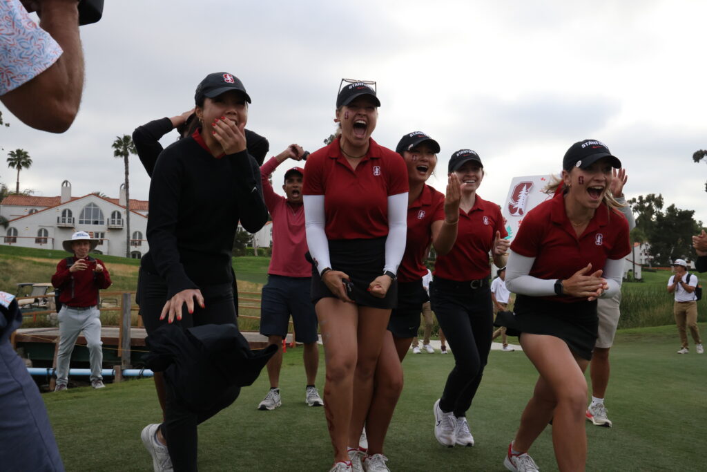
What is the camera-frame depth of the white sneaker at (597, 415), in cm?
598.0
